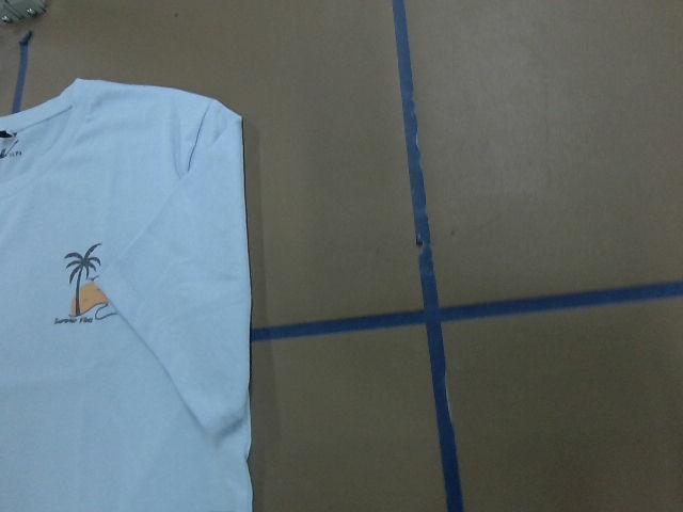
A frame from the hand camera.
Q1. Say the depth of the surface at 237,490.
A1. 338 millimeters.

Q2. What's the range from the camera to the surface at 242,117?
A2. Looks like 426 millimeters.

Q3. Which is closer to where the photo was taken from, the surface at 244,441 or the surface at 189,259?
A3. The surface at 244,441.

